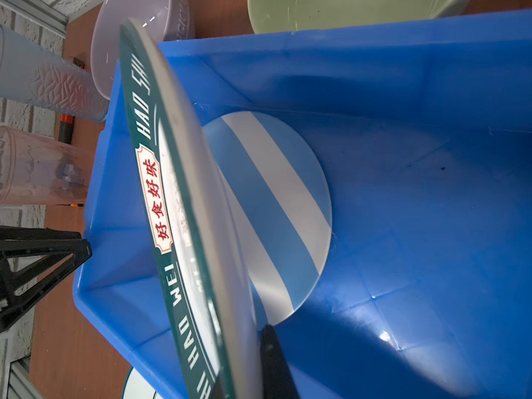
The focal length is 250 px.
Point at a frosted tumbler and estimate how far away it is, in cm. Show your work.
Pixel: (38, 171)
Endpoints: (32, 203), (44, 136)
Size in the image = √((44 − 32)² + (203 − 136)²) = 68 px
True size ≈ 7.5 cm
Distance = focal length × true size / size in the image = 250 × 7.5 / 68 = 27.6 cm
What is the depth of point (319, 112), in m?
0.223
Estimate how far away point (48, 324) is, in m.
0.487
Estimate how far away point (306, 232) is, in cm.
21.7
